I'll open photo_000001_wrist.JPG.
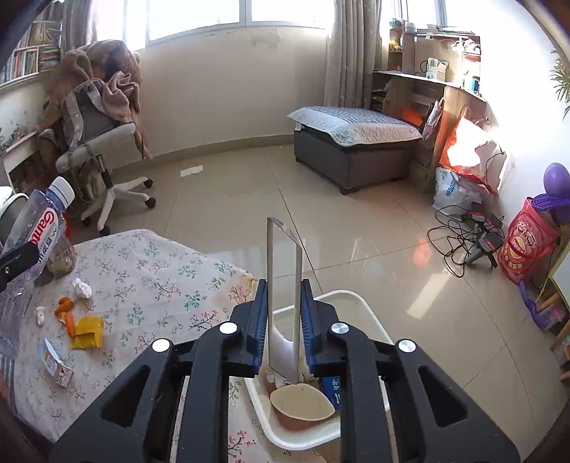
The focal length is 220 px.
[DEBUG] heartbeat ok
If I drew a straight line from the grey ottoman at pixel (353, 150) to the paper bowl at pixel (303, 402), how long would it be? Roughly 99.4 cm
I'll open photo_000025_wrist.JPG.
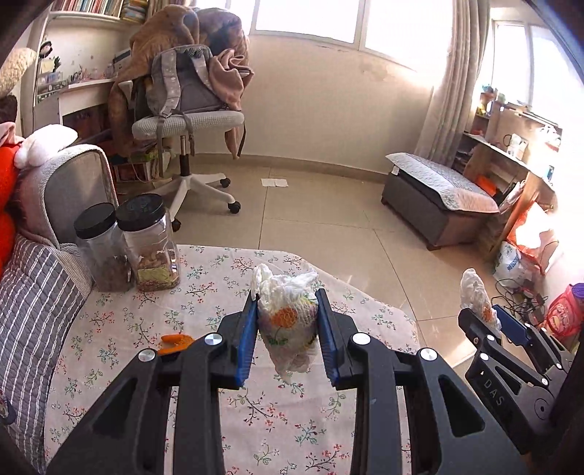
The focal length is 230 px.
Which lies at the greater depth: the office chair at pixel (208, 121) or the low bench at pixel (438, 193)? The low bench
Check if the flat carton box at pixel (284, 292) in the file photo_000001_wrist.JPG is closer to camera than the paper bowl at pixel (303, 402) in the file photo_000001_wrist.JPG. No
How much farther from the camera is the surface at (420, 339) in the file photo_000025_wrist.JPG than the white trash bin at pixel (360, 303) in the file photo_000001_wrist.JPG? 28.1 cm
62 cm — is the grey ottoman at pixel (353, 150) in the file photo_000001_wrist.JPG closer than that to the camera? No
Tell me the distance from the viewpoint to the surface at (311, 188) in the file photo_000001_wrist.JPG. Roughly 116.4 cm
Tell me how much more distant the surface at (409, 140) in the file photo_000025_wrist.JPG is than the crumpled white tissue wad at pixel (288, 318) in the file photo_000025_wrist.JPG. Roughly 142.9 cm
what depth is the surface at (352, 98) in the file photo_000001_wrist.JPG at Roughly 134.9 cm
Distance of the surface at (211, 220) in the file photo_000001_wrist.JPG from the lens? Roughly 97.0 cm
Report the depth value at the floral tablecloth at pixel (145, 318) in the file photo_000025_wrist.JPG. Roughly 32.1 cm
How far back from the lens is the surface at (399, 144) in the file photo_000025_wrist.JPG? Roughly 156.3 cm
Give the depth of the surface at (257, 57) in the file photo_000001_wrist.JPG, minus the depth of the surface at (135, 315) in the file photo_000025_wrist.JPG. 93.3 cm
